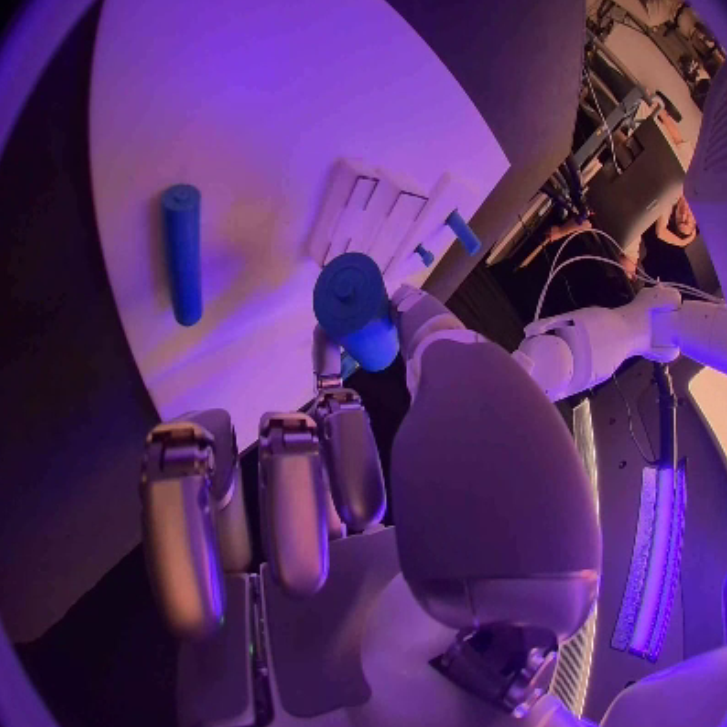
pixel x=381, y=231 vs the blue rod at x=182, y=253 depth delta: 0.086 m
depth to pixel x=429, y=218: 0.213 m
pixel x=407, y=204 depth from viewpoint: 0.148 m
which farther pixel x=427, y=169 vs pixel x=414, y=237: pixel x=414, y=237
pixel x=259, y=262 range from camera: 0.127 m
